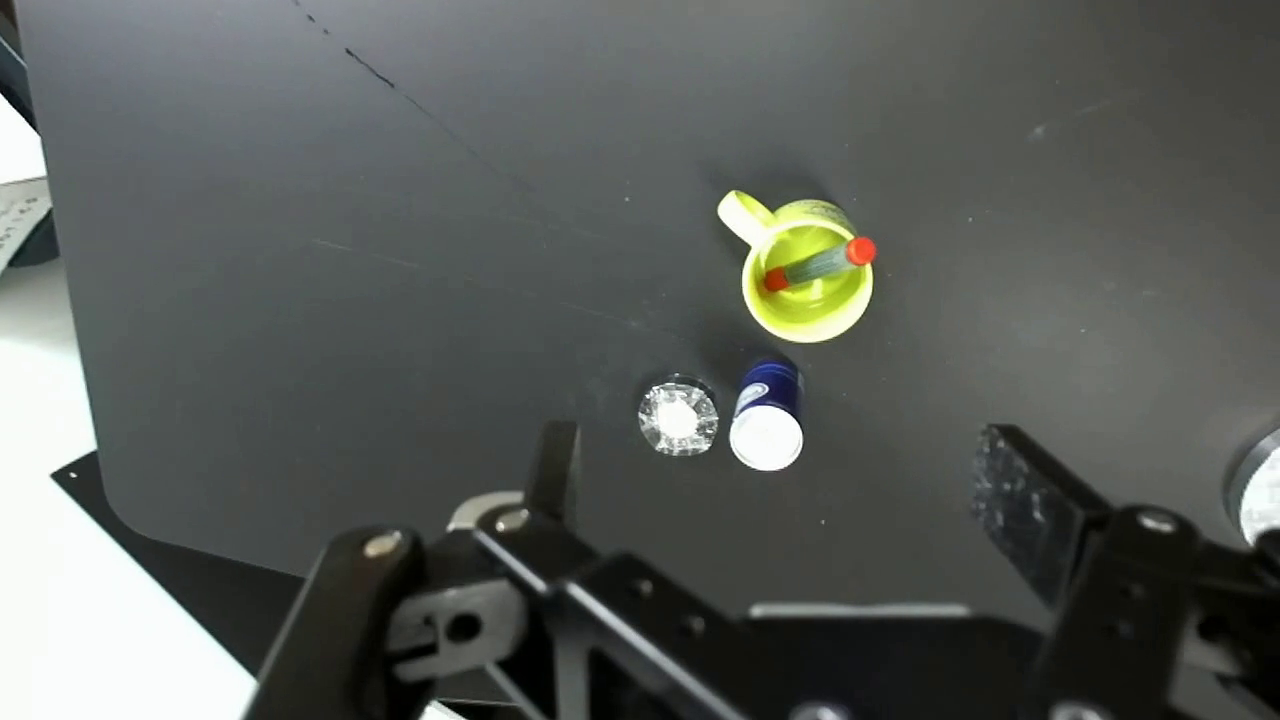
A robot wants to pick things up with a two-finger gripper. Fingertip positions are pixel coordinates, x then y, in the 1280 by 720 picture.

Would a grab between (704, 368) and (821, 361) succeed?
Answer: No

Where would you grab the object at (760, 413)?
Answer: [[720, 415], [815, 427]]

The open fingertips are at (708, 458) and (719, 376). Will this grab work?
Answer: No

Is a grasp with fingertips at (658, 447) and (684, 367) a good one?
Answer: Yes

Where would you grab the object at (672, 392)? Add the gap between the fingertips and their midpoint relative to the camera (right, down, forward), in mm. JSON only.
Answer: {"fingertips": [[634, 393], [721, 440]], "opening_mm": 89, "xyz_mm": [31, 48, 662]}

